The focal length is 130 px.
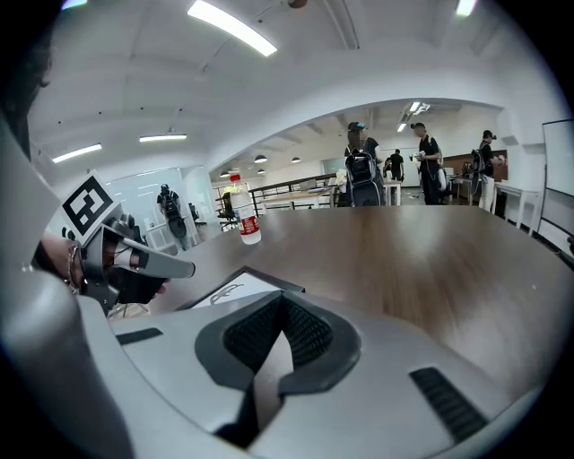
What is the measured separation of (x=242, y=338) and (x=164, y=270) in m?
0.130

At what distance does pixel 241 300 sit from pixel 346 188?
266.6cm

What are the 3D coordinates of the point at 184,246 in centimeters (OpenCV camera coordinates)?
(-220.8, 43.9, 256.6)

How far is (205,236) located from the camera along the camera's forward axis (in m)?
3.767

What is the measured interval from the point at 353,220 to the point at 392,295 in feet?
1.145

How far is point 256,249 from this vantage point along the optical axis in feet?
1.262

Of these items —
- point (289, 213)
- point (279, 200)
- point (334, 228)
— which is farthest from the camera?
point (279, 200)

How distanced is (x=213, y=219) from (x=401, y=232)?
563.3 centimetres

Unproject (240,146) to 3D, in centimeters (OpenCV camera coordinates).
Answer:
(-121.5, -221.3, 334.3)

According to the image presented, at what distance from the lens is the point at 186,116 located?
8.556 feet

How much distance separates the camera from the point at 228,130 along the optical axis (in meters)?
3.289

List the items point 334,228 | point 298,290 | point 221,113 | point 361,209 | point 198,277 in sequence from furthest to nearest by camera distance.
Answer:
point 221,113 → point 361,209 → point 334,228 → point 198,277 → point 298,290

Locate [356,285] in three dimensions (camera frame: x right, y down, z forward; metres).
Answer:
(0.110, 0.091, 0.182)

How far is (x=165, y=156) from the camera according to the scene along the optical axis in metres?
3.265

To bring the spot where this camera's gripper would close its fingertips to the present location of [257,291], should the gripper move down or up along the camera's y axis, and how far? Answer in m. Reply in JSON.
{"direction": "down", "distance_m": 0.053}

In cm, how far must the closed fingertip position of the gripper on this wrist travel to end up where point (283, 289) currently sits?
10.6

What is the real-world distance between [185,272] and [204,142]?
558.3 centimetres

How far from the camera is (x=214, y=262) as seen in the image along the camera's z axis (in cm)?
35.0

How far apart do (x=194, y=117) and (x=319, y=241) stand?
4805 millimetres

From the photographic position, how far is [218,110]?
9.528 feet

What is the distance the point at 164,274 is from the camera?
0.122 metres

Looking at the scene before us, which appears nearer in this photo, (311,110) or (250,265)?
(250,265)

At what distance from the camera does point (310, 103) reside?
6.828 ft

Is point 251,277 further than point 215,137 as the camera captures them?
No

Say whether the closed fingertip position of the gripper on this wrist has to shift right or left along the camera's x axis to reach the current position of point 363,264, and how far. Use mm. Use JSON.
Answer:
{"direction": "right", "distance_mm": 153}

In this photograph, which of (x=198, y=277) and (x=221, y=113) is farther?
(x=221, y=113)

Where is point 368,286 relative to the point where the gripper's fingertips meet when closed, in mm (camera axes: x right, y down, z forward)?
(131, 37, 67)
